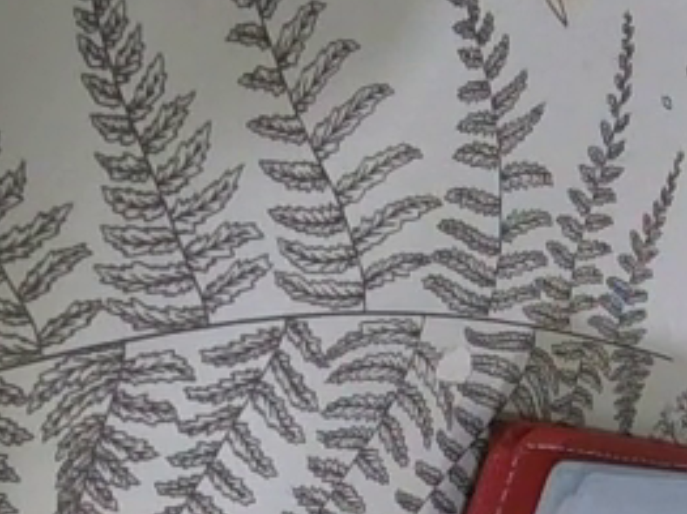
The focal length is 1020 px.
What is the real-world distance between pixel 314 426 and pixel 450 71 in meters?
0.050

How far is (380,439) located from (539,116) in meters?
0.052

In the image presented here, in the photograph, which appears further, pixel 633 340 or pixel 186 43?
pixel 633 340

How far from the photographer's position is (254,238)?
12.4cm

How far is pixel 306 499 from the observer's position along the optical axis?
5.39 inches

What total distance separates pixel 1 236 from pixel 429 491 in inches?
3.11

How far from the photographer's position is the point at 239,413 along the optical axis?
12.7 centimetres

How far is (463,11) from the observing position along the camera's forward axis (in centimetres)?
14.0

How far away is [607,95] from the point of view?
16.2 centimetres

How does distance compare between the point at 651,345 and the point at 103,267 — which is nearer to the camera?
the point at 103,267

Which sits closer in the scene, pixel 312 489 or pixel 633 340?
pixel 312 489

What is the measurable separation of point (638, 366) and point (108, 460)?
10.4cm

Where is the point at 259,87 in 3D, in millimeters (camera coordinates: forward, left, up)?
(121, 10, 19)

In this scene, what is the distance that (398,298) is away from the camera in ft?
0.464

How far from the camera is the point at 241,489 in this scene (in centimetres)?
12.9

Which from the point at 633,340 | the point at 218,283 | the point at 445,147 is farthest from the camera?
the point at 633,340

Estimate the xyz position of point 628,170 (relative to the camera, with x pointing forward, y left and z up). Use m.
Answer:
(0.170, -0.045, 0.013)

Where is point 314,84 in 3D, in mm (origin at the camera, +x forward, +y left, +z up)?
(126, 4, 20)

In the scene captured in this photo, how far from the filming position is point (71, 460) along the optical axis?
0.368ft

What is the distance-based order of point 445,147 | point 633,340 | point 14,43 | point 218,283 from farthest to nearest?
point 633,340
point 445,147
point 218,283
point 14,43

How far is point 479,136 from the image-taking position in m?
0.146

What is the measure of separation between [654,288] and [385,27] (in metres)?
0.077

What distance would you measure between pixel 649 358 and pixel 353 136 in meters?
0.082
